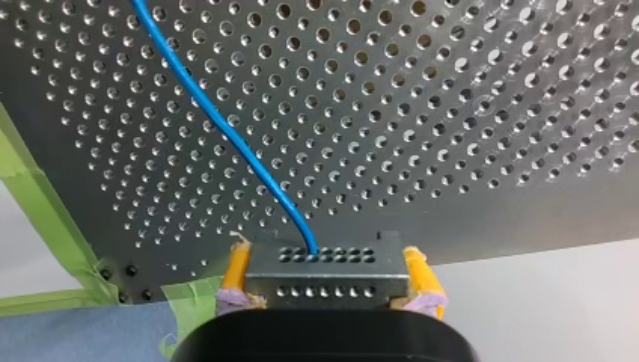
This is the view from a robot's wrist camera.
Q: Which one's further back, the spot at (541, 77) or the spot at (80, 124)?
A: spot at (80, 124)
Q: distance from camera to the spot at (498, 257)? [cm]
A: 36.2
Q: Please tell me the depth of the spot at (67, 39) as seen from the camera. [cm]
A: 31.6
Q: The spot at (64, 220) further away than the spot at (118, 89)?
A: yep
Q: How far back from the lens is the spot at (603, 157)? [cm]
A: 30.7
